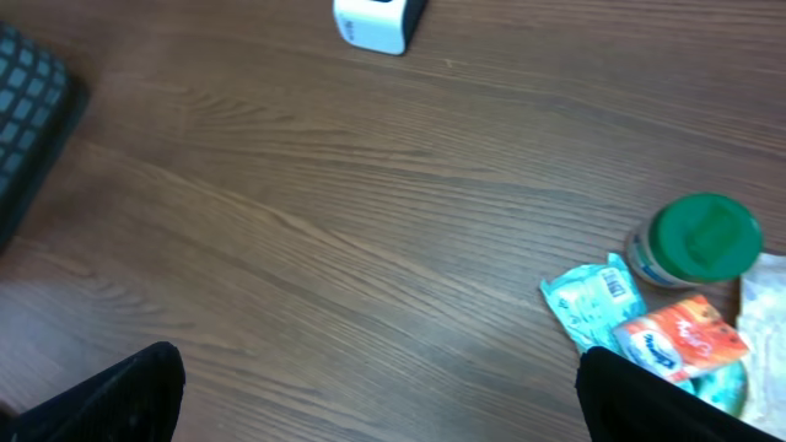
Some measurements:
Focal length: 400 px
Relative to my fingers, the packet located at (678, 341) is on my right.
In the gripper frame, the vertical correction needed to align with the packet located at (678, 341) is 14.0 cm down.
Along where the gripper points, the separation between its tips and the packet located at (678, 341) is 16.5 cm.
